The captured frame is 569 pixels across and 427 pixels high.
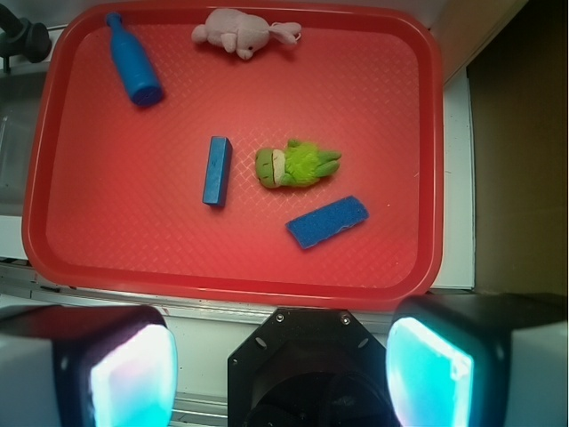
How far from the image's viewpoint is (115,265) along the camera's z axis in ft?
0.946

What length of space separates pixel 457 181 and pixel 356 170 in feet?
0.343

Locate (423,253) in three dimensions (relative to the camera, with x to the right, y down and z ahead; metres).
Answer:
(0.147, 0.035, 0.277)

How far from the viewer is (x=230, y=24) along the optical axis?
27.1 cm

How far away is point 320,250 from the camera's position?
0.930 feet

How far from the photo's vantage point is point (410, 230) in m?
0.283

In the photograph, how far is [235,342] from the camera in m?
0.281

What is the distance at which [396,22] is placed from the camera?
0.292 meters

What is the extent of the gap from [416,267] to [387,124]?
145 millimetres

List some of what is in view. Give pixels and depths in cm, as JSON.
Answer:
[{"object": "bottle", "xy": [133, 61], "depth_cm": 27.9}]

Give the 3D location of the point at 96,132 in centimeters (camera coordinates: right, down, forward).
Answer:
(-18.3, -8.9, 29.9)

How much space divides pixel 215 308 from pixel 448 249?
0.237 meters

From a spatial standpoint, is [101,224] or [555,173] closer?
[555,173]

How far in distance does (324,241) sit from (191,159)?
0.509ft

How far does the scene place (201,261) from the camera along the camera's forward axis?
0.938 feet

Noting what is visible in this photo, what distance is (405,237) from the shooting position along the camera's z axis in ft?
0.928
